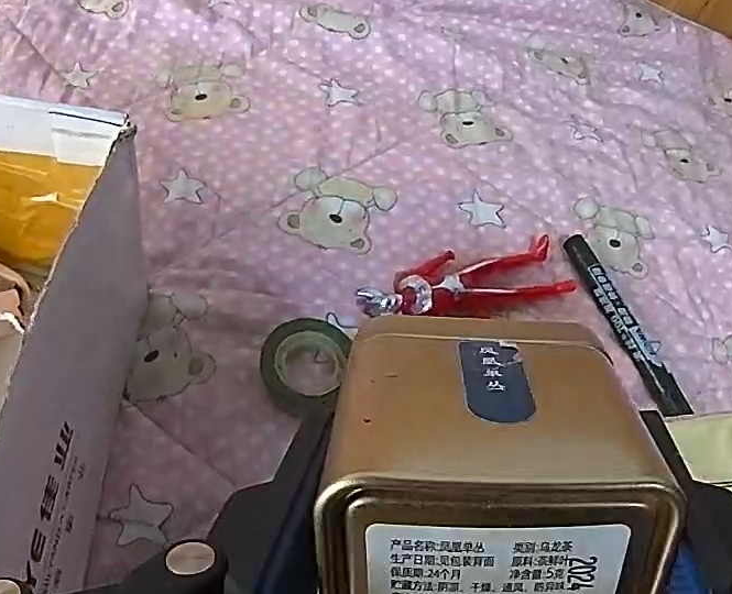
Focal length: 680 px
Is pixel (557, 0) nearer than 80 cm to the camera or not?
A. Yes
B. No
A
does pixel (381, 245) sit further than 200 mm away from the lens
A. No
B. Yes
B
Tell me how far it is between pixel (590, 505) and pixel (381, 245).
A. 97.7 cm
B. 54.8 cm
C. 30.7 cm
C
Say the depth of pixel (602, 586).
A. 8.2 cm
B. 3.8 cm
A
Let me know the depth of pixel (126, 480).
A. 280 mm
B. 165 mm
A
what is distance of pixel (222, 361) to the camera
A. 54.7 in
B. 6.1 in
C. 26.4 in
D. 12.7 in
D
